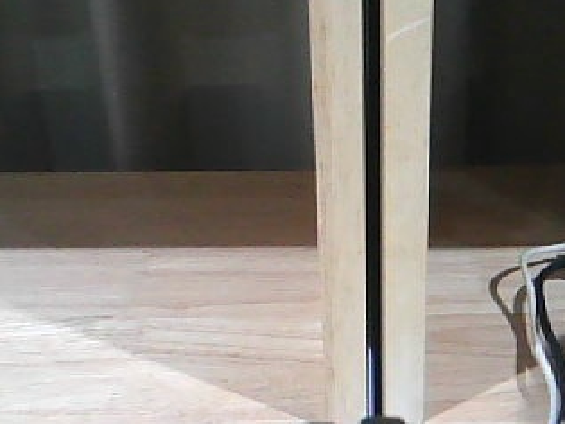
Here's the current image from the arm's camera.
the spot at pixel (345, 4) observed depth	0.30 meters
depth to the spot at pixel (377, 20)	0.31 meters
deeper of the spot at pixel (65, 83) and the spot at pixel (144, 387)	the spot at pixel (65, 83)
